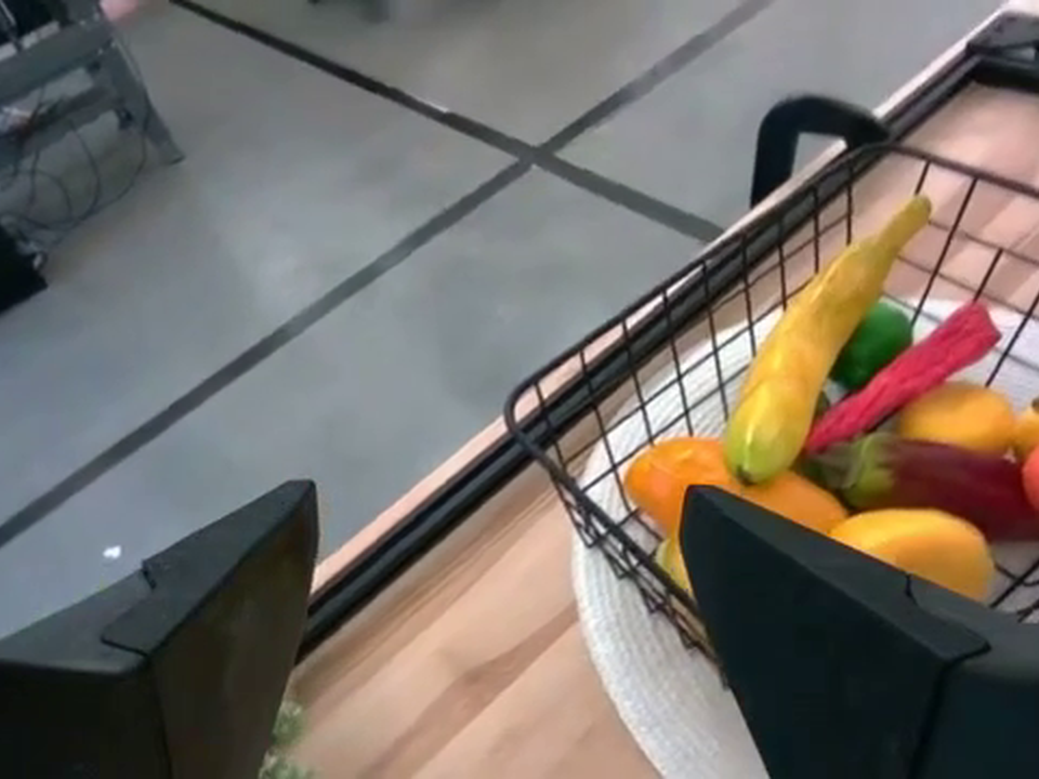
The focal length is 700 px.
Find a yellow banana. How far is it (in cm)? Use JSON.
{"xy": [814, 349], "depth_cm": 37.5}
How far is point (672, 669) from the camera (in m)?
0.359
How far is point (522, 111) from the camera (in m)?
2.452
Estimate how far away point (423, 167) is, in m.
2.368
